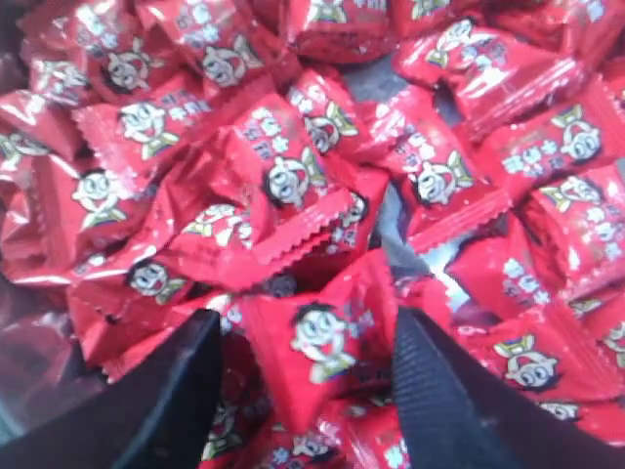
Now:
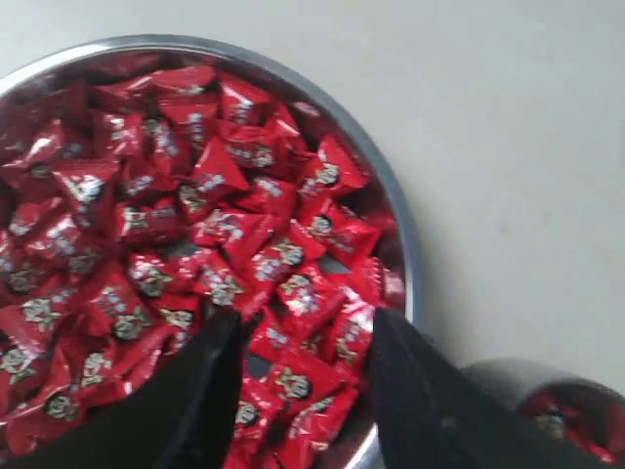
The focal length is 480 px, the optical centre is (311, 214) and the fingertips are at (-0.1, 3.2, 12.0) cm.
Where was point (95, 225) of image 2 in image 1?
[259, 4]
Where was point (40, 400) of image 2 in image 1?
[124, 261]
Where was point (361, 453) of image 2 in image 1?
out of view
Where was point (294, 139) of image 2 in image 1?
out of view
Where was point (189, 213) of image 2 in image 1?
[411, 17]
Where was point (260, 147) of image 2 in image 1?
out of view
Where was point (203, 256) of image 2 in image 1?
[413, 105]
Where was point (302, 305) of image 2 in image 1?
[581, 235]
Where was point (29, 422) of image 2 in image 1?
[103, 291]
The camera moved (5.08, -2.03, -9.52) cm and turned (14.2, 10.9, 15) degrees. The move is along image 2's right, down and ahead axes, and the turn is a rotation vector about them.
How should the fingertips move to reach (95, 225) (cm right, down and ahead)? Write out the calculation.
Match in image 1: (259, 4)
Lens distortion: small
Without the rotation = (259, 4) rotated by (-14.2, -10.9, -15) degrees = (134, 158)
Parallax in y = 158 - 225 = -67 px
Pixels from centre = 158 - 214 = -56 px
Depth = (focal length * move down - pixels from centre * move ahead) / parallax = (480 * (-2.03) - (-56) * (-9.52)) / (-67) = (-974.4 - 533.12) / (-67) = -1507.52 / (-67) = 22.5 cm
Right of the camera = (x - centre x) * depth / focal length = (95 - 311) * 22.5 / 480 = -10.1 cm
Down from the camera = (y - centre y) * depth / focal length = (225 - 214) * 22.5 / 480 = 0.5 cm
Offset = (right, down, depth) - fingertips = (-10.1, 0.5, 22.5) - (-0.1, 3.2, 12.0) = (-10.0, -2.7, 10.5) cm
Is that point where the fingertips would close? no
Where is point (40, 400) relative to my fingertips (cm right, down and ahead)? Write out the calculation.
Match in image 1: (124, 261)
Lens distortion: small
Without the rotation = (124, 261) rotated by (-14.2, -10.9, -15) degrees = (30, 468)
Parallax in y = 468 - 400 = 68 px
Pixels from centre = 468 - 214 = 254 px
Depth = (focal length * move down - pixels from centre * move ahead) / parallax = (480 * (-2.03) - 254 * (-9.52)) / 68 = (-974.4 - (-2418.08)) / 68 = 1443.68 / 68 = 21.2 cm
Right of the camera ~ -11.8 cm
Down from the camera ~ 8.1 cm
Offset = (right, down, depth) - fingertips = (-11.8, 8.1, 21.2) - (-0.1, 3.2, 12.0) = (-11.7, 4.9, 9.2) cm
Is that point where the fingertips would close? no
